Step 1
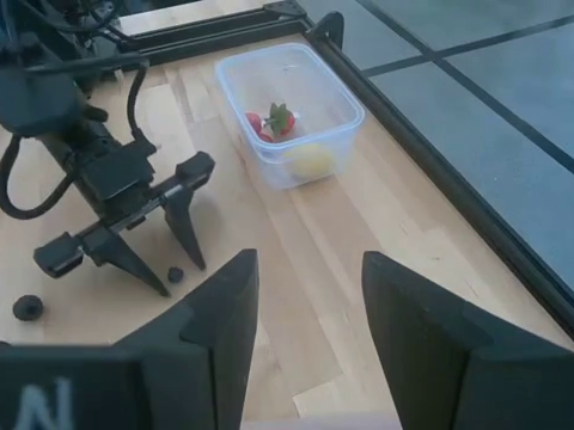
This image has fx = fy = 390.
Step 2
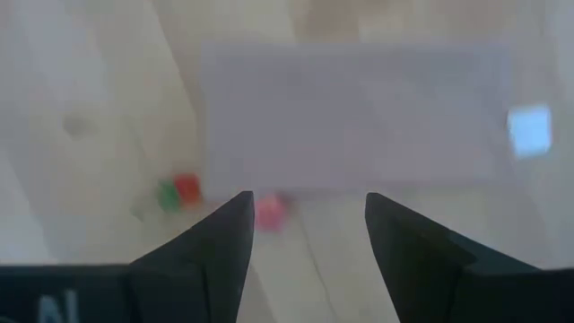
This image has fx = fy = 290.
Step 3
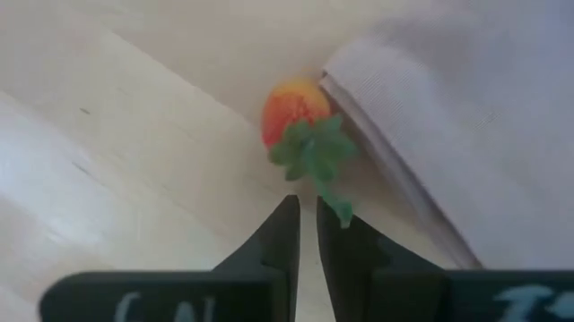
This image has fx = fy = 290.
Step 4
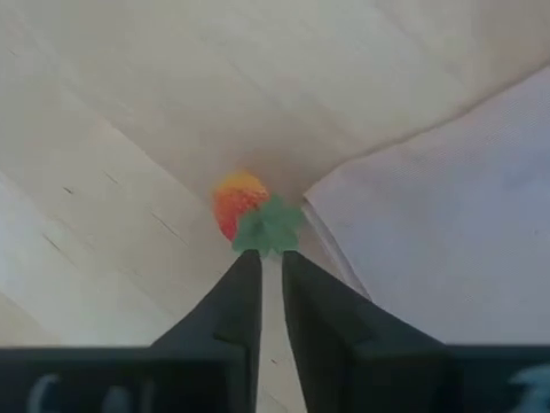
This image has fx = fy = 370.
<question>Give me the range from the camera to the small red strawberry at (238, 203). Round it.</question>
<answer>It's about 0.13 meters away.</answer>
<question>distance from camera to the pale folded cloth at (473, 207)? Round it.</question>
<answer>Estimated at 0.13 meters.</answer>
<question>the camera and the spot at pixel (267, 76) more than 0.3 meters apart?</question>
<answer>no</answer>
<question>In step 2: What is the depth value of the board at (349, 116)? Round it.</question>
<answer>About 0.21 meters.</answer>
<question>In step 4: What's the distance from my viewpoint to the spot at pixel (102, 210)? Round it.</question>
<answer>About 0.15 meters from the camera.</answer>
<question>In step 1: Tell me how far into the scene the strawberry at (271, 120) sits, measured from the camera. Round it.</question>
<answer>It's about 0.50 meters away.</answer>
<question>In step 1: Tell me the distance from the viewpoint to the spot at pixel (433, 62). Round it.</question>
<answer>The camera is 2.20 meters from the spot at pixel (433, 62).</answer>
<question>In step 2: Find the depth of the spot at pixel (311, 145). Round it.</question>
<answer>I'd estimate 0.21 meters.</answer>
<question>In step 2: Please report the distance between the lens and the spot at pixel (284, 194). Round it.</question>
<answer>0.21 meters.</answer>
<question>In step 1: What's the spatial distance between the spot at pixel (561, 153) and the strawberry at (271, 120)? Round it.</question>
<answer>That's roughly 1.73 meters.</answer>
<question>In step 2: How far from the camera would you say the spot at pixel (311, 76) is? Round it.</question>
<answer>Somewhere near 0.21 meters.</answer>
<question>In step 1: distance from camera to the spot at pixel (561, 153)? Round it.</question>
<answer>1.71 meters from the camera.</answer>
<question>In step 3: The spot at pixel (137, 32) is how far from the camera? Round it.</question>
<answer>Depth: 0.11 meters.</answer>
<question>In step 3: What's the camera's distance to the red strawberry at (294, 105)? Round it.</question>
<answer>0.09 meters or so.</answer>
